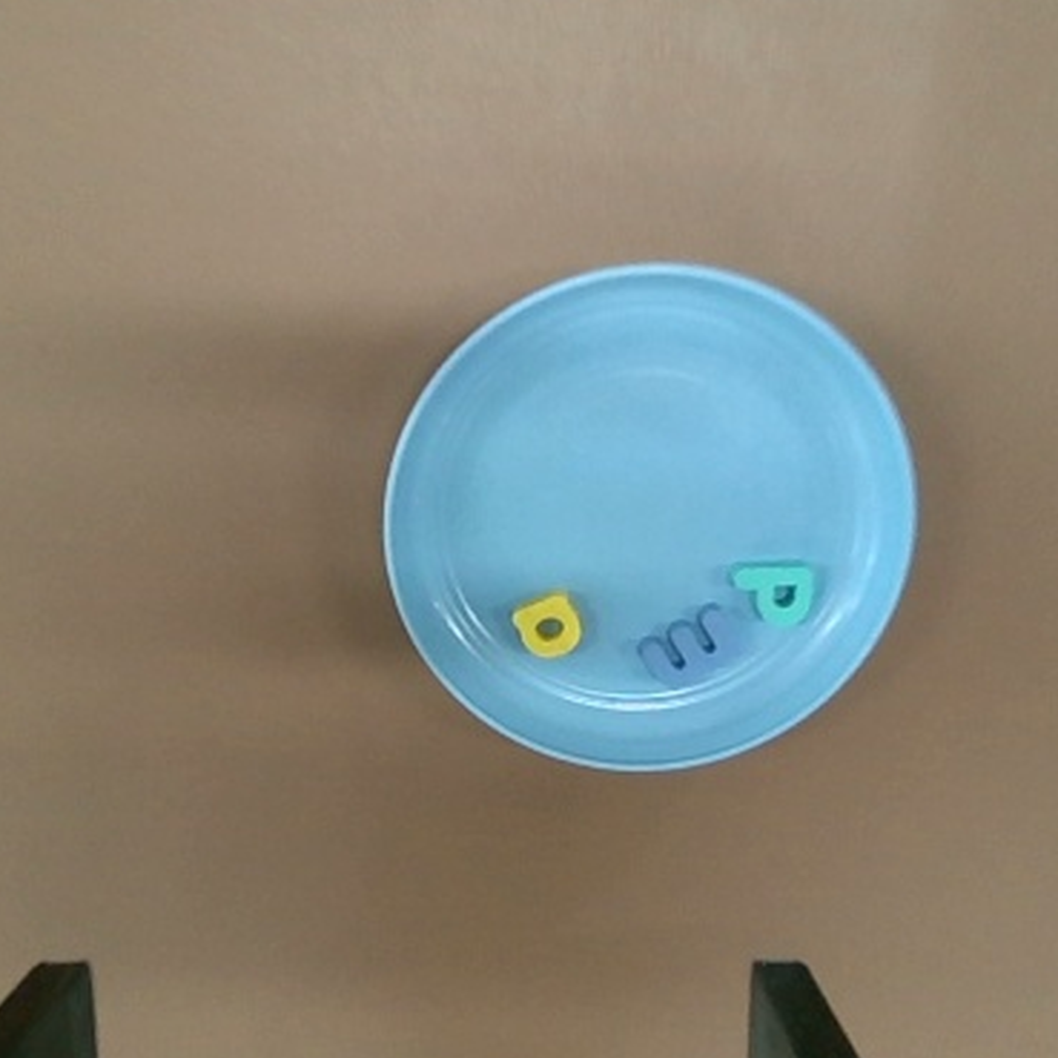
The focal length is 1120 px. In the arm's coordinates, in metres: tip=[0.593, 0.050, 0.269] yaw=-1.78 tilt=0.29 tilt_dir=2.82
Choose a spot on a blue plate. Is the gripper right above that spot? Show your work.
Blue plate: at (632, 425)
Going straight down, the gripper lands at: (490, 456)
Error right in the image ≈ 0.054 m
Error up in the image ≈ 0.010 m
Image right, in the arm's axes = (cos(yaw), sin(yaw)) = (cos(-1.78), sin(-1.78)) = (-0.208, -0.978)
Image up, in the arm's axes = (-sin(yaw), cos(yaw)) = (0.978, -0.208)
Move = error right × image right + error up × image up = 0.054 × (-0.208, -0.978) + 0.010 × (0.978, -0.208) = (-0.001, -0.055) m
Target = tip + move = (0.593, 0.050) + (-0.001, -0.055) = (0.592, -0.005) m
Length of the move = √((-0.001)² + (-0.055)²) = 0.055 m
Lined up (within 0.02 m)? 0.055 ≥ 0.02, so no
